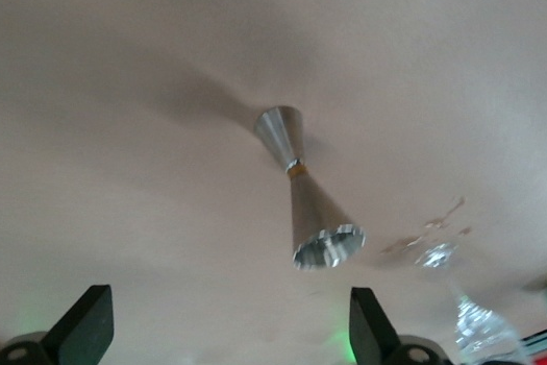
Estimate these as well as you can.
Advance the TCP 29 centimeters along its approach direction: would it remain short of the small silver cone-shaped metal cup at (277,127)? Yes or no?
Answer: no
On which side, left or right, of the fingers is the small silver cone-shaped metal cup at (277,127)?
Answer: right
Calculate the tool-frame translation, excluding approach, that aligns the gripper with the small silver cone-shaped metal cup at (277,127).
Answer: right by 2.6 centimeters / up by 7.2 centimeters
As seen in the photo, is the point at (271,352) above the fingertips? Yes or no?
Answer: no
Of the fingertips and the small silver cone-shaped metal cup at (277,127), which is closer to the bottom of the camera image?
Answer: the fingertips
